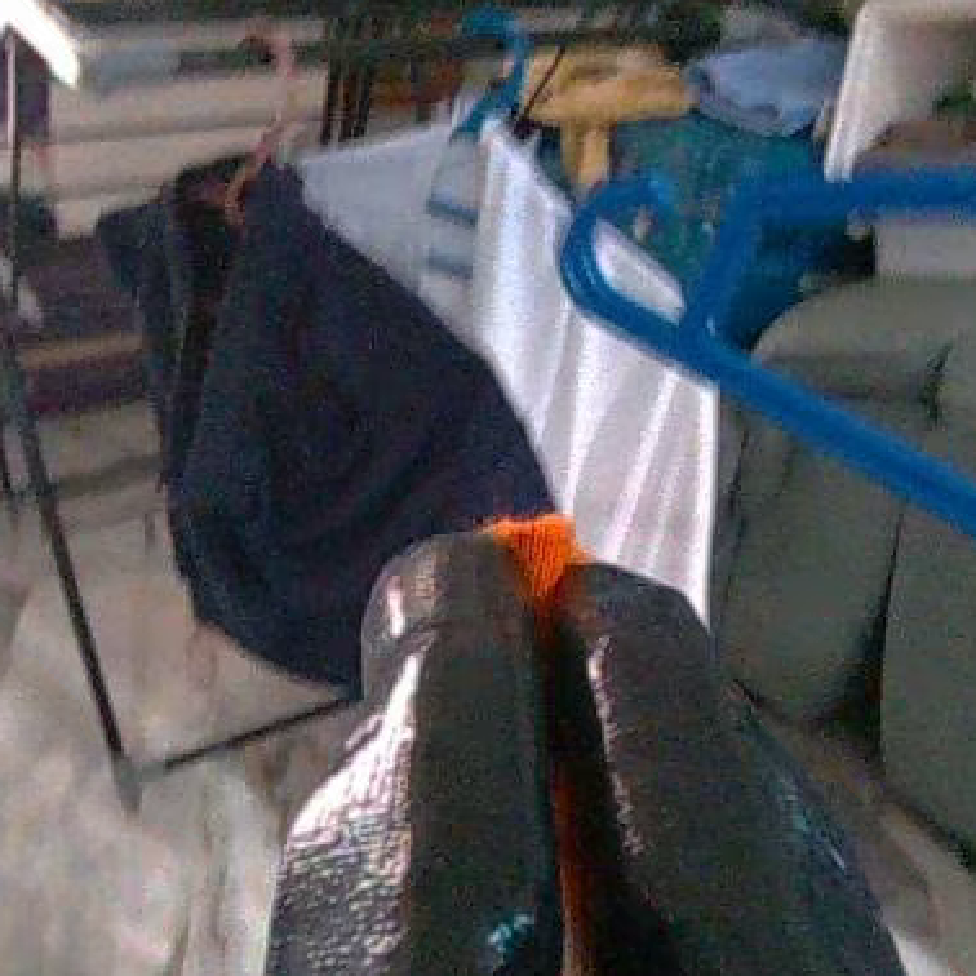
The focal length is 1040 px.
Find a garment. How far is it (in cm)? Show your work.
Pixel: (620, 429)
Edges: (482, 190), (708, 566)
Size in the image = √((708 - 482)² + (566 - 190)²) = 439 px
Actual size ≈ 32.1 cm
Depth = focal length × actual size / size in the image = 1040 × 32.1 / 439 = 76.0 cm
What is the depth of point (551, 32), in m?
0.723
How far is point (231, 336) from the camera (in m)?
0.659
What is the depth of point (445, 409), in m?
0.622
